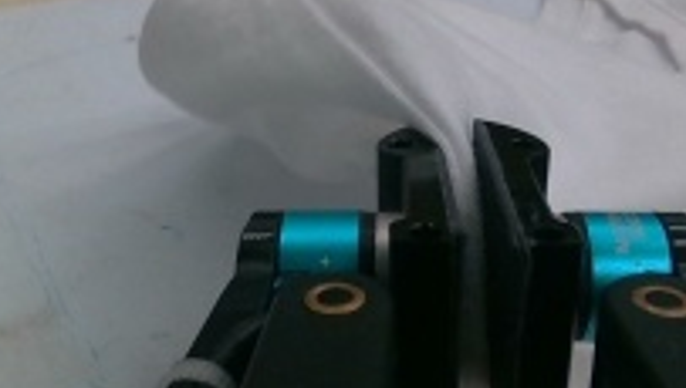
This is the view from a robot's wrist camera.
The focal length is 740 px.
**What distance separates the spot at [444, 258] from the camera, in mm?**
85mm

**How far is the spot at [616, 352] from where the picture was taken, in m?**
0.070m

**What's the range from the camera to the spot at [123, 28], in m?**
0.274m

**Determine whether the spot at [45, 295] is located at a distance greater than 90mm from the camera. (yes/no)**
Yes

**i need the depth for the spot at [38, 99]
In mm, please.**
243mm

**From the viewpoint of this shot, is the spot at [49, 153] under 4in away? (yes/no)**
No

